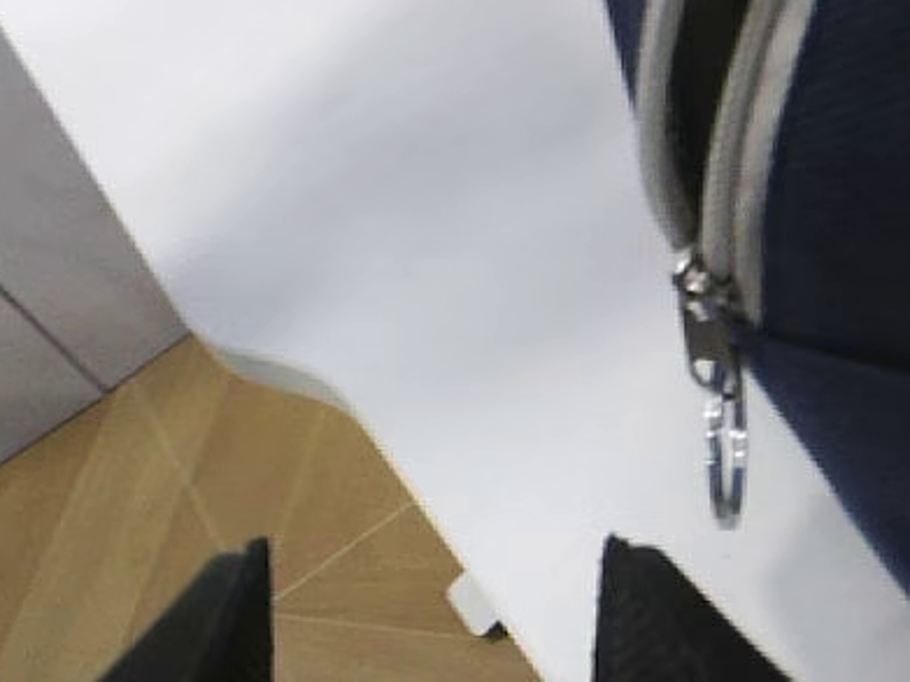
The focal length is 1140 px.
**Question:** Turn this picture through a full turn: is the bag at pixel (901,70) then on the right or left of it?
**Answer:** right

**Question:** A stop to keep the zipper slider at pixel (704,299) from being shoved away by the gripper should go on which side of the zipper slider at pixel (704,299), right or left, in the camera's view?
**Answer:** right

